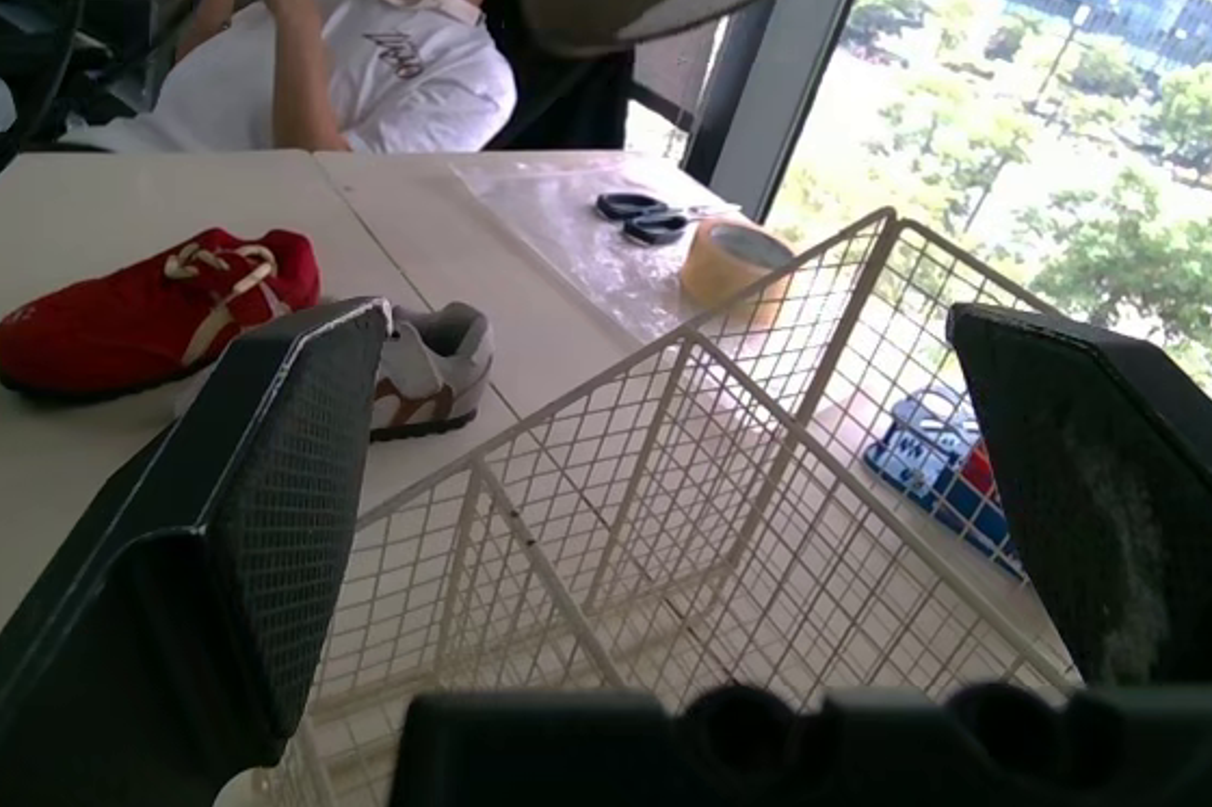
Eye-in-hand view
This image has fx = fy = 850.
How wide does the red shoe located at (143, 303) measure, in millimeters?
About 65mm
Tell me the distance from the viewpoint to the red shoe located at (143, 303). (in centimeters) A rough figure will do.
About 43cm
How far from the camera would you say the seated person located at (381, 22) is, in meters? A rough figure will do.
About 1.03m
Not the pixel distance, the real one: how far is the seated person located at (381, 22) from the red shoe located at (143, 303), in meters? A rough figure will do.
About 0.69m
